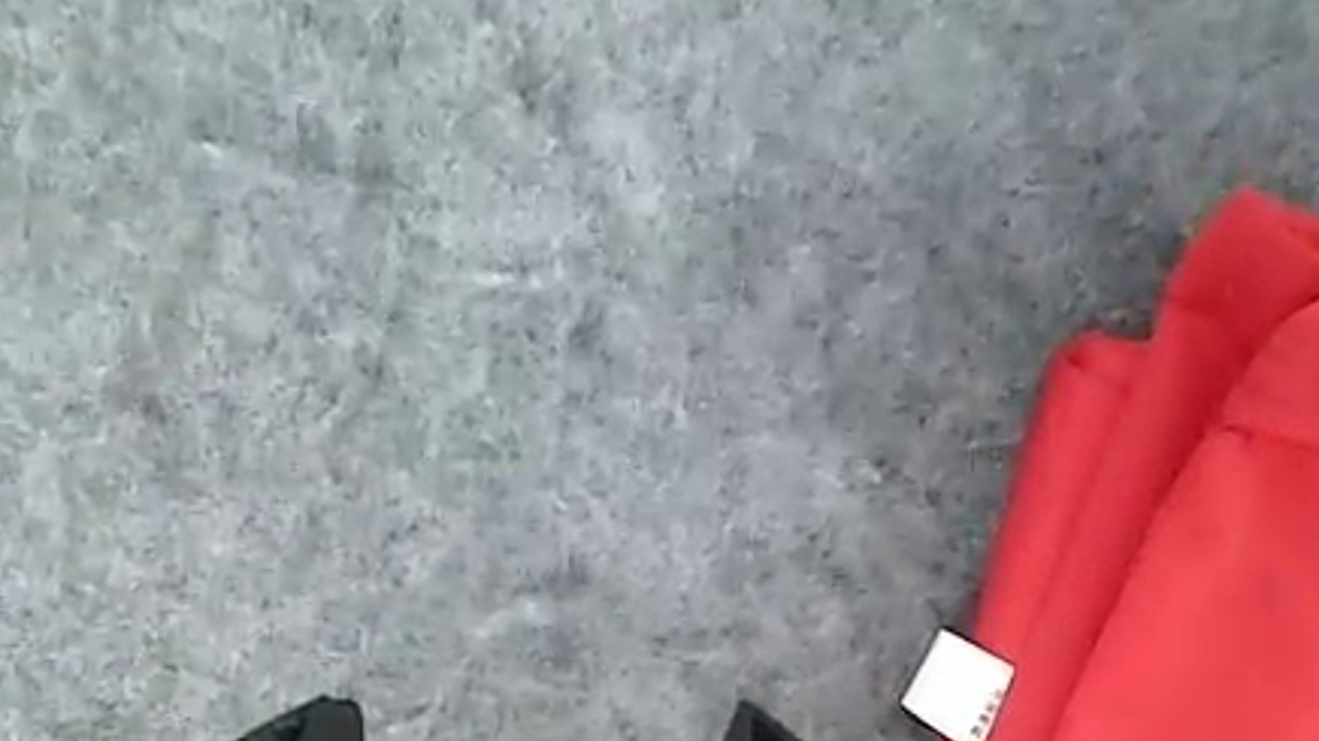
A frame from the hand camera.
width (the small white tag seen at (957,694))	0.014m.
